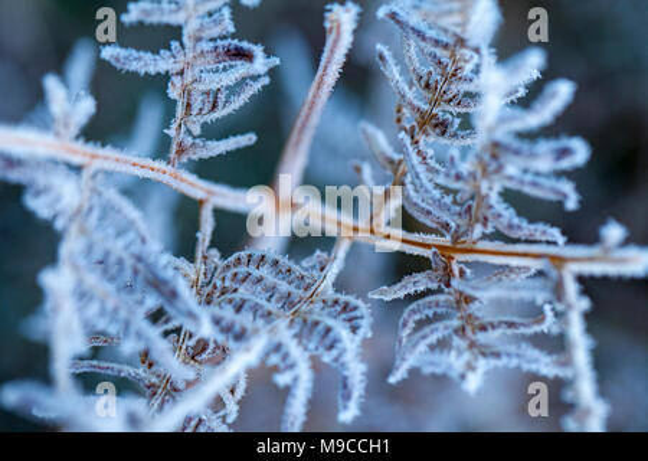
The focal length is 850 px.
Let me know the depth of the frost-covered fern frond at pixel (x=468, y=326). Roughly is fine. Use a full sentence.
The scene depth at the frost-covered fern frond at pixel (x=468, y=326) is 6 in.
